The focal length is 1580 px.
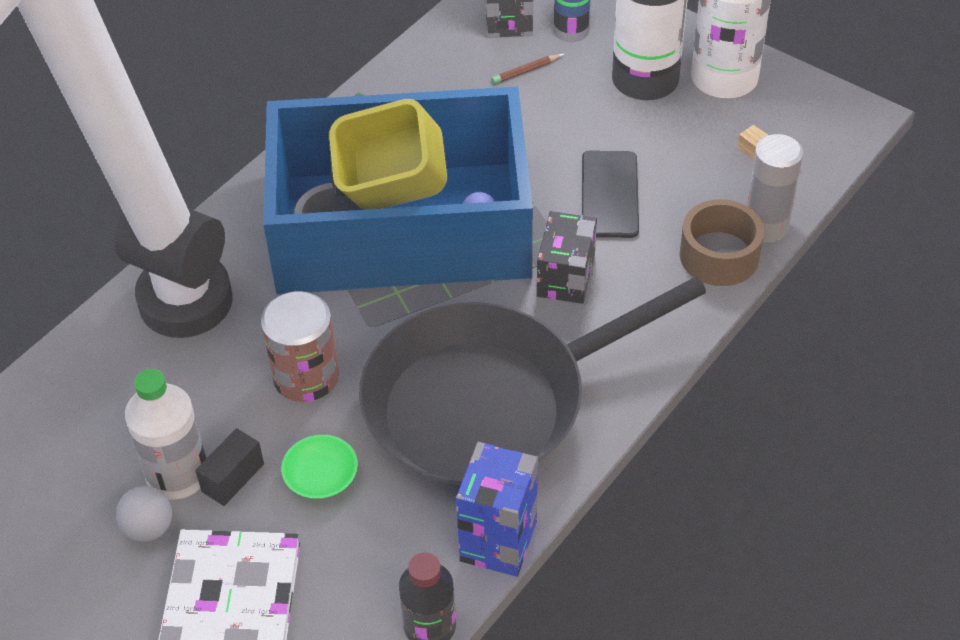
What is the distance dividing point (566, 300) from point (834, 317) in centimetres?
92.8

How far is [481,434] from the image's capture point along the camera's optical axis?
5.594 feet

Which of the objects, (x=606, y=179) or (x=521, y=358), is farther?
(x=606, y=179)

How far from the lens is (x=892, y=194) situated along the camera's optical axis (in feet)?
9.140

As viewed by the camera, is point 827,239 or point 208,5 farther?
point 208,5

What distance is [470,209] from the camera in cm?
175.7

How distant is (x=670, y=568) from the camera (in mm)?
2320

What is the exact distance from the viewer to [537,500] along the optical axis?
5.431 ft

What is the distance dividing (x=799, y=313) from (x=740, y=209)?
0.813 m

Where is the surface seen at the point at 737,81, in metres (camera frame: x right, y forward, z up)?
(0.329, 2.015, 0.305)

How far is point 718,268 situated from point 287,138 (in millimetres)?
540

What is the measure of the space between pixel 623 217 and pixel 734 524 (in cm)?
66.9

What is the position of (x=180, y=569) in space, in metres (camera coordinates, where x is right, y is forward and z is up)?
(-0.302, 1.591, -0.252)

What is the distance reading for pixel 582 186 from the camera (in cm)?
193.2

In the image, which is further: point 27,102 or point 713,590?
point 27,102

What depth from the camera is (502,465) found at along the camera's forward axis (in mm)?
1538

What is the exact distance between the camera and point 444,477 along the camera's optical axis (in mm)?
1622
